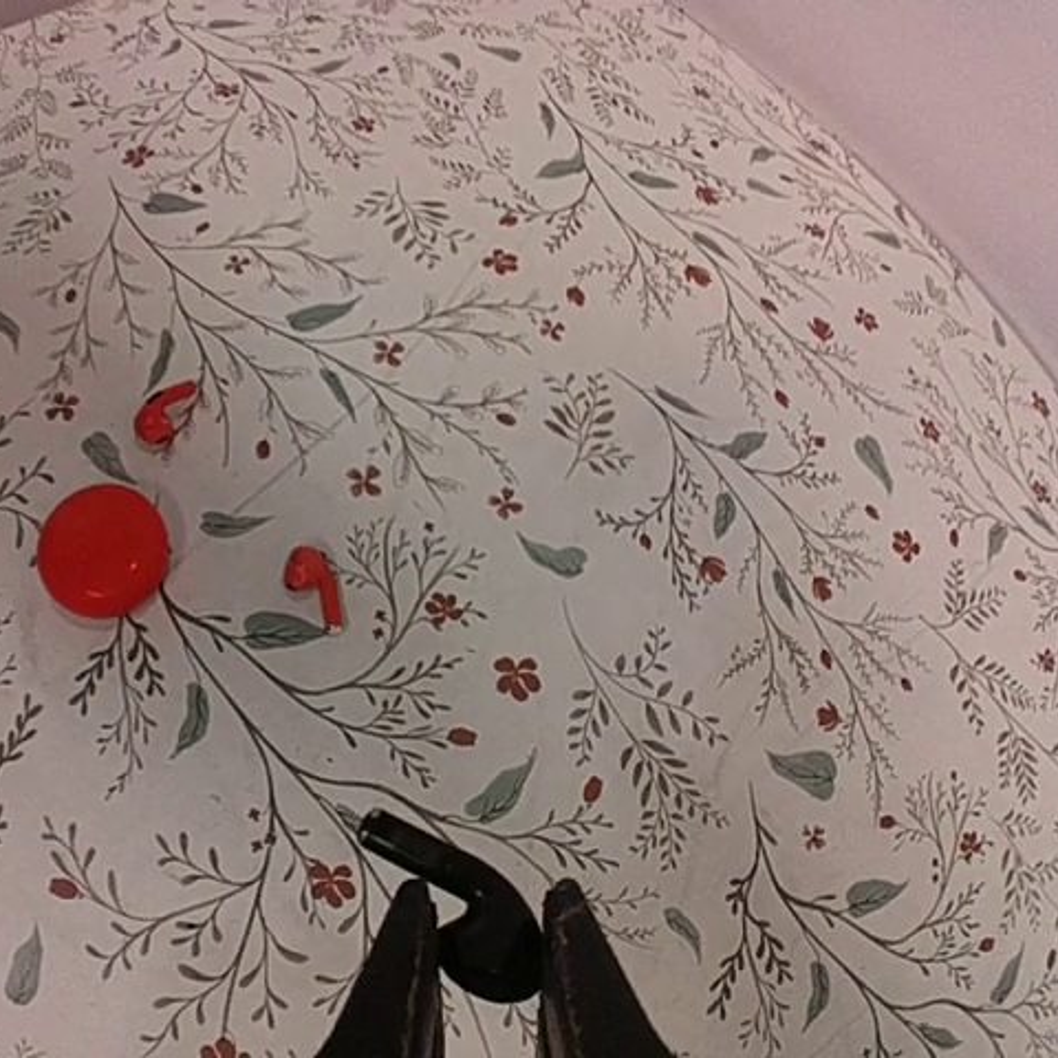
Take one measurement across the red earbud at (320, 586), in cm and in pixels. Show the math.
True span: about 2.6 cm
Endpoints: (291, 555), (342, 610)
Span in pixels = sqrt((342 - 291)^2 + (610 - 555)^2) = 75 px
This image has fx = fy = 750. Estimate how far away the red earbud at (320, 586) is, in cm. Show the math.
Depth = focal length * true span / span in pixels = 750 * 2.6 / 75 = 26.0 cm
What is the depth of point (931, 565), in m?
0.32
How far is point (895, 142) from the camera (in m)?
0.45
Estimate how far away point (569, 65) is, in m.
0.44
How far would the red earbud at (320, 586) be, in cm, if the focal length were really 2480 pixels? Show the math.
Depth = focal length * true span / span in pixels = 2480 * 2.6 / 75 = 86.0 cm
